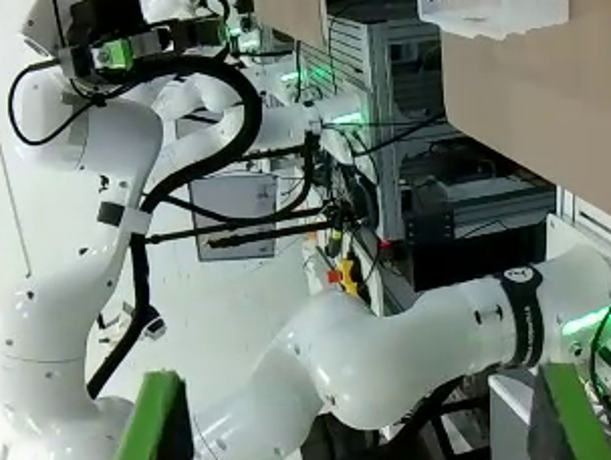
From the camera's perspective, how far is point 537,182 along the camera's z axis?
2258 mm

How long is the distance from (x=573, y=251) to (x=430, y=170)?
151.1 cm

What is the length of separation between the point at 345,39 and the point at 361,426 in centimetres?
142.5

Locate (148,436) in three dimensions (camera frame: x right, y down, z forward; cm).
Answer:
(-3.0, 3.9, 13.2)

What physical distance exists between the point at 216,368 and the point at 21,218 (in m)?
1.617

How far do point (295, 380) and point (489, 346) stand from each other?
0.228 m

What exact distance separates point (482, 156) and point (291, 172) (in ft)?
2.225

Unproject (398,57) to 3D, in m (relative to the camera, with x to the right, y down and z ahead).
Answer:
(0.300, -0.560, 2.316)

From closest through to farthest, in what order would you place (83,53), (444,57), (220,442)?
1. (83,53)
2. (220,442)
3. (444,57)

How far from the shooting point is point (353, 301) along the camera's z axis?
2.856ft

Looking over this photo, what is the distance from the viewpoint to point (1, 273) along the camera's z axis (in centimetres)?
450.3

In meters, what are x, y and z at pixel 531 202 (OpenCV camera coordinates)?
(0.707, -0.083, 2.216)

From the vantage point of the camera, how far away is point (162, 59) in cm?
65.6

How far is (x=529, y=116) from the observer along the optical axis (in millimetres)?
741

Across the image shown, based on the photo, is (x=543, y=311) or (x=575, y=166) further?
(x=543, y=311)

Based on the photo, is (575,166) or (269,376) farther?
(269,376)

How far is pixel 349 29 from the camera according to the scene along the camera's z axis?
190.8 cm

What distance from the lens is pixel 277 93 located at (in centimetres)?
265.6

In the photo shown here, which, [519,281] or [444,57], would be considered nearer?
[519,281]

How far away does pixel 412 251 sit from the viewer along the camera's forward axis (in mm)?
2440

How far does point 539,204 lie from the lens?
2.231m

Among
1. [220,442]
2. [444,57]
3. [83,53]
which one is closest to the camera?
[83,53]

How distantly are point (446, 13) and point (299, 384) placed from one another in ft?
1.490
